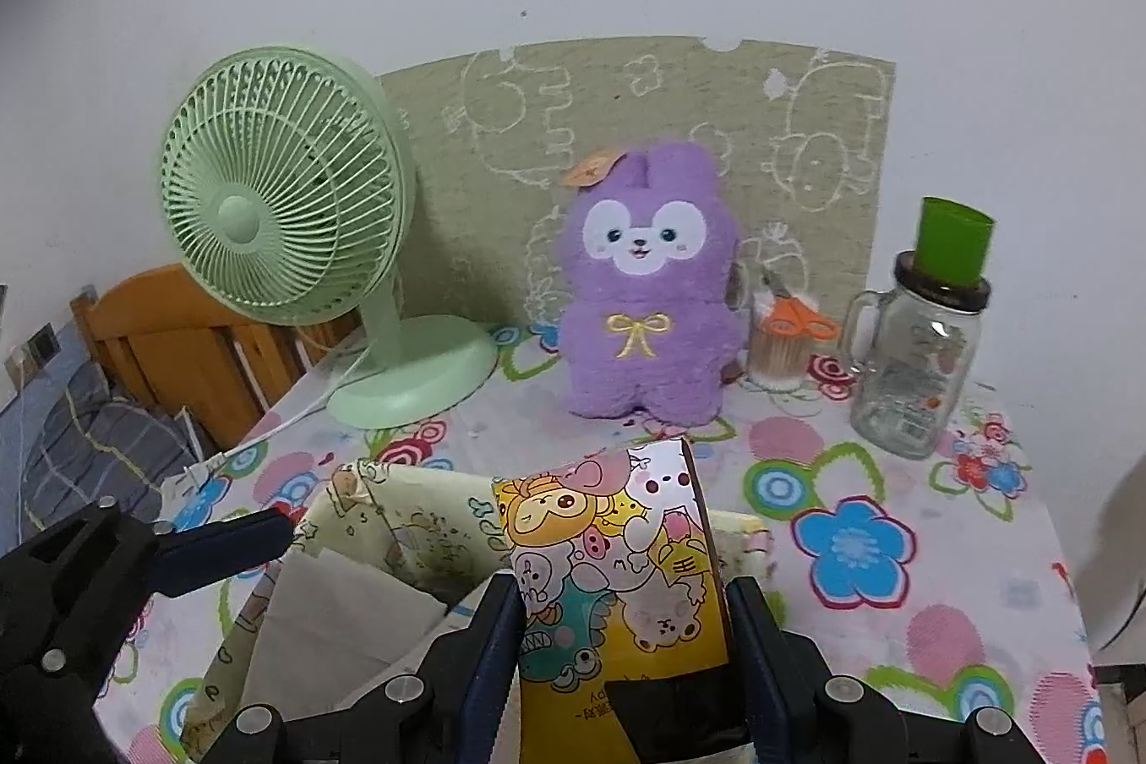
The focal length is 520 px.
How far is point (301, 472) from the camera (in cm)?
37.4
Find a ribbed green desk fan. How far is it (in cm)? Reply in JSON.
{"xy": [286, 151], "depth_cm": 21.9}
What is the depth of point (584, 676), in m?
0.10
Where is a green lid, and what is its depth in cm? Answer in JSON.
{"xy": [953, 231], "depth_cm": 25.7}
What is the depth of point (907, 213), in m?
0.36
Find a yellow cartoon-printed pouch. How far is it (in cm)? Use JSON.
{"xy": [624, 652], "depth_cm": 9.9}
